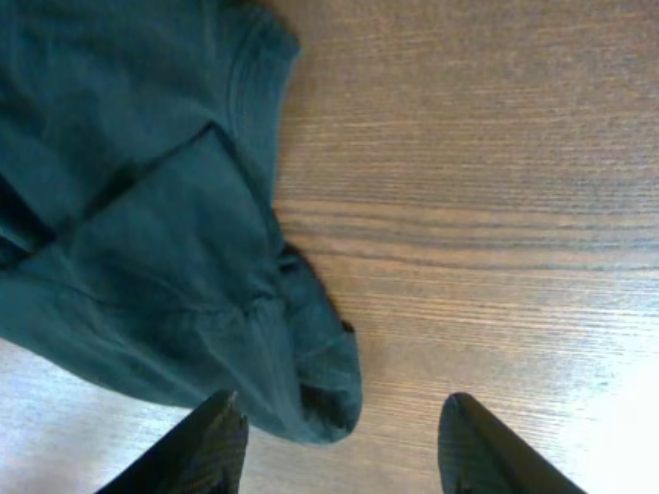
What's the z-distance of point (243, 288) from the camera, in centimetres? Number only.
25.6
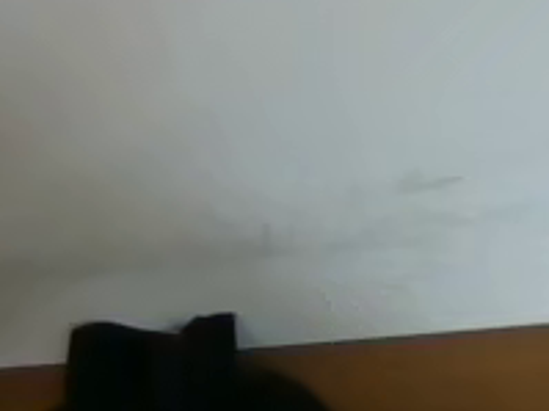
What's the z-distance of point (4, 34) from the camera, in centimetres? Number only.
46.2
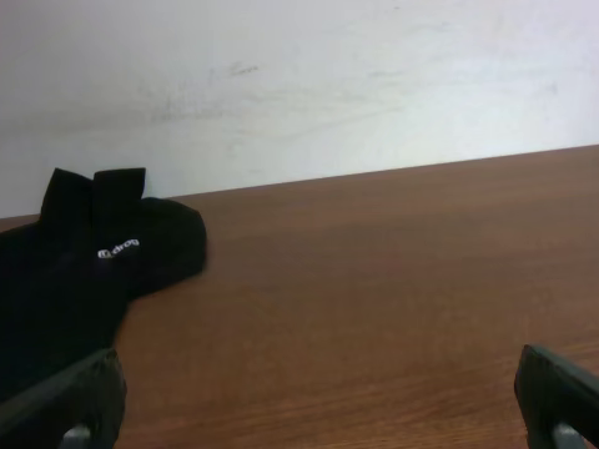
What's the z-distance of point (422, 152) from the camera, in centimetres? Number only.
61.5
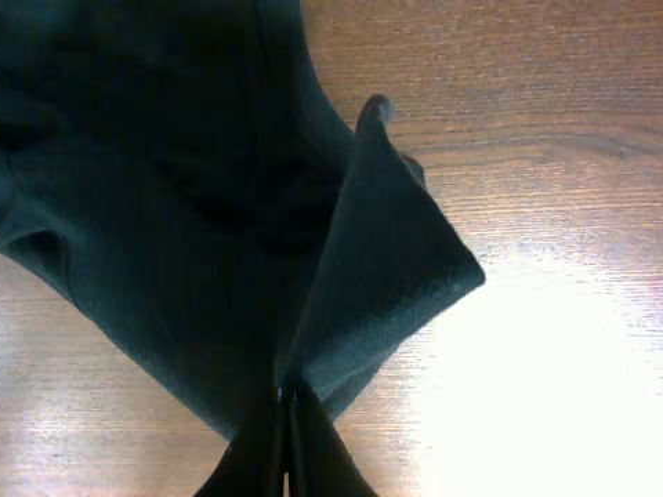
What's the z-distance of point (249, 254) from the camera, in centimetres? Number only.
27.0
